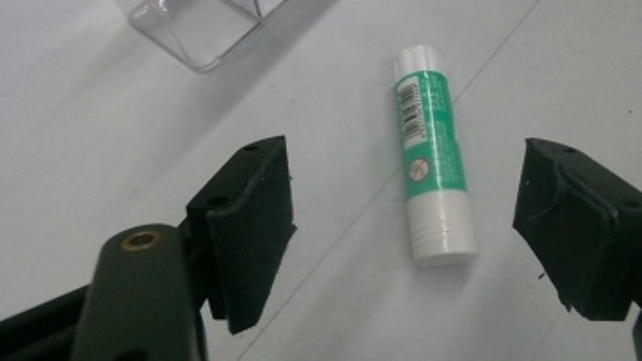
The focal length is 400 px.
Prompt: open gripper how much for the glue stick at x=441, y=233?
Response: 21 millimetres

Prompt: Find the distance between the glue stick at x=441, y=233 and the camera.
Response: 149 millimetres

